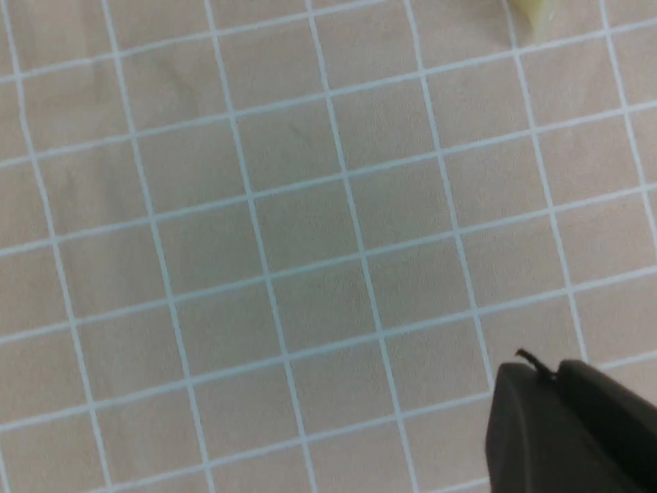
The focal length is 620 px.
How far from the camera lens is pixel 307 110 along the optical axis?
30.7cm

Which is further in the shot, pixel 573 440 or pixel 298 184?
pixel 298 184

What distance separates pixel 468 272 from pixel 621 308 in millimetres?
79

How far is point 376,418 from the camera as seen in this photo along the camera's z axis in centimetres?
30.2

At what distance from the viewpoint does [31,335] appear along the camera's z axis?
0.289 metres

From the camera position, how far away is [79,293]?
0.292m

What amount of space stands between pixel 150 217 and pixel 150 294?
0.037 metres

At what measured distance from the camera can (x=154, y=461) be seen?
29.2 cm

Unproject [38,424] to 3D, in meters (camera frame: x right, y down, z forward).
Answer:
(-0.137, 0.084, 0.288)

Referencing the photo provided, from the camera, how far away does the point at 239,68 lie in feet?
1.002

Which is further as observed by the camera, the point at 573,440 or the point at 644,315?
the point at 644,315

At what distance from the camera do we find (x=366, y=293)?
0.305 m

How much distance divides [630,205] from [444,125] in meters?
0.103

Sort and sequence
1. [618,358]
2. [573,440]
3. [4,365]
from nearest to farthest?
[573,440]
[4,365]
[618,358]

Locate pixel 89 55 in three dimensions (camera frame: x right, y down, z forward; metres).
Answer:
(-0.116, -0.093, 0.298)

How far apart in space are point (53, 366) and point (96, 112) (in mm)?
124

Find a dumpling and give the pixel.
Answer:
[538, 14]

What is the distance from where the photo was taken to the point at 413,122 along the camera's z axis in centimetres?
31.2
